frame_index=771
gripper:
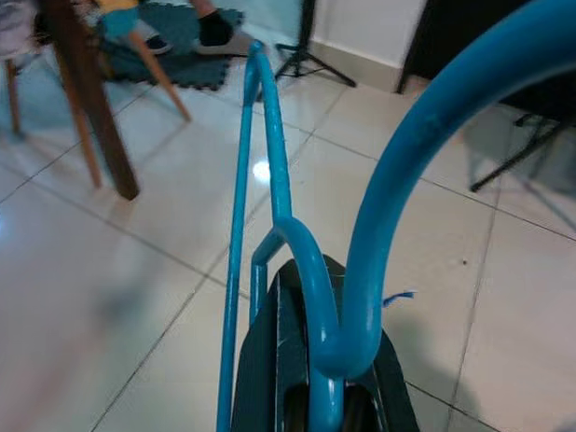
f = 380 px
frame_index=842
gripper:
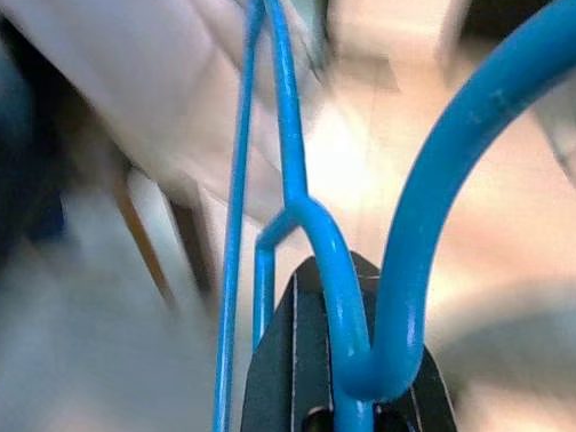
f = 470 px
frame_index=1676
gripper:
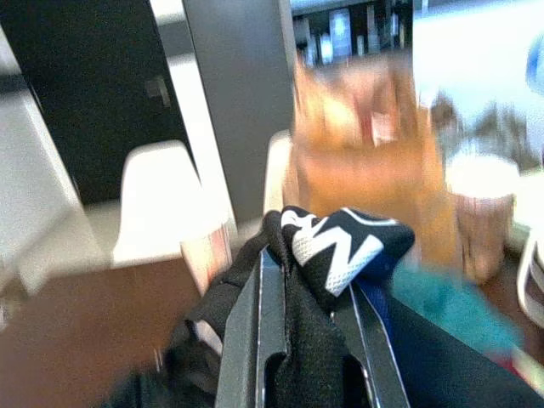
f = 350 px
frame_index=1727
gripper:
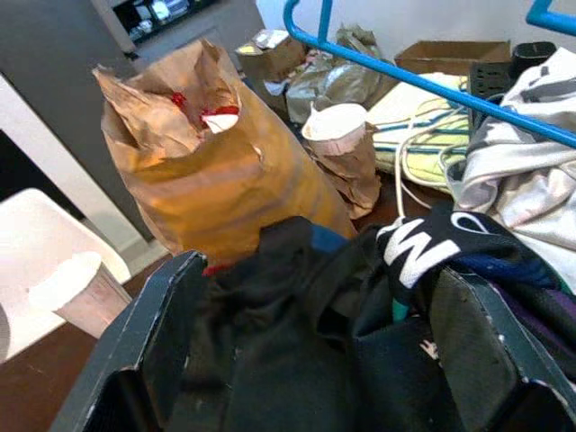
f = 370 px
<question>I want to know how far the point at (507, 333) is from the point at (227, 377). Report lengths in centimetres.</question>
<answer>24.3</answer>
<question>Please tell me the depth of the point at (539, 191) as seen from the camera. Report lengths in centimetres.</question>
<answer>28.3</answer>
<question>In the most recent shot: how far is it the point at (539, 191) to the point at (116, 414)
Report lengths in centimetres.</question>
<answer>31.7</answer>
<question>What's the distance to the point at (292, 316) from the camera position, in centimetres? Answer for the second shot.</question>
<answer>7.8</answer>
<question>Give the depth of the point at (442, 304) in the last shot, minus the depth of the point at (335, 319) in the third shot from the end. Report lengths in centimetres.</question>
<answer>3.0</answer>
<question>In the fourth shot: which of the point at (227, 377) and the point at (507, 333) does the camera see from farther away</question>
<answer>point at (227, 377)</answer>
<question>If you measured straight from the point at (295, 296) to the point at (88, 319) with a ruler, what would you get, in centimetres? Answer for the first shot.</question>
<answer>83.2</answer>
